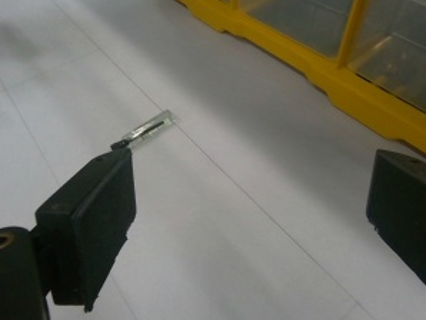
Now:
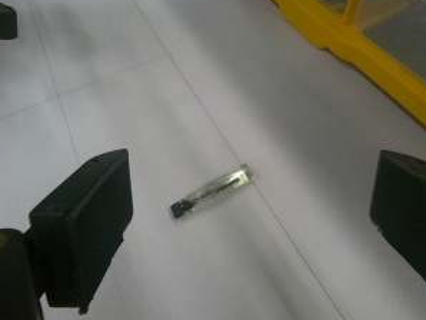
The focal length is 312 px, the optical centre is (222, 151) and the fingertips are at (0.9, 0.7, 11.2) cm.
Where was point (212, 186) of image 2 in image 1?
[142, 129]
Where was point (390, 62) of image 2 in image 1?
[268, 30]
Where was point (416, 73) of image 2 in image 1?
[284, 34]
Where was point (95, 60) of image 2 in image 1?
[37, 60]
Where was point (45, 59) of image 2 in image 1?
out of view
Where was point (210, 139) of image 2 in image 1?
[139, 100]
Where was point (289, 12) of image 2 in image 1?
[195, 9]
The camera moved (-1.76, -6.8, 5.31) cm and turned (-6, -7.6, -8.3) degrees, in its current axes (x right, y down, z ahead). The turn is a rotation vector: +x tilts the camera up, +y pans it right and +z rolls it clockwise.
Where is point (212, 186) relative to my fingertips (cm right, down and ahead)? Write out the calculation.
Match in image 1: (142, 129)
Lens distortion: small
Corrected for the turn = (142, 129) rotated by (6, 7.6, 8.3) degrees = (190, 88)
Disparity in y = 88 - 186 = -98 px
Pixels from centre = 88 - 151 = -63 px
Depth = (focal length · move down - pixels from centre · move ahead) / disparity = (312 · (-6.8) - (-63) · 5.31) / (-98) = (-2121.6 - (-334.53)) / (-98) = -1787.07 / (-98) = 18.2 cm
Right of the camera = (x - centre x) · depth / focal length = (212 - 222) · 18.2 / 312 = -0.6 cm
Down from the camera = (y - centre y) · depth / focal length = (186 - 151) · 18.2 / 312 = 2.0 cm
From the fingertips = (right, down, depth) - fingertips = (-0.6, 2.0, 18.2) - (0.9, 0.7, 11.2) = (-1.5, 1.3, 7.0) cm
Would the fingertips close on that exact spot? no
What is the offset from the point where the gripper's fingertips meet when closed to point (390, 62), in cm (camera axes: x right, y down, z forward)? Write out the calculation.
Match in image 1: (268, 30)
Lens distortion: small
Corrected for the turn = (268, 30) rotated by (6, 7.6, 8.3) degrees = (336, -2)
Disparity in y = -2 - 62 = -64 px
Pixels from centre = -2 - 151 = -153 px
Depth = (focal length · move down - pixels from centre · move ahead) / disparity = (312 · (-6.8) - (-153) · 5.31) / (-64) = (-2121.6 - (-812.43)) / (-64) = -1309.17 / (-64) = 20.5 cm
Right of the camera ≈ 11.2 cm
Down from the camera ≈ -5.9 cm
From the fingertips = (right, down, depth) - fingertips = (11.2, -5.9, 20.5) - (0.9, 0.7, 11.2) = (10.3, -6.6, 9.3) cm
Would the fingertips close on that exact spot? no
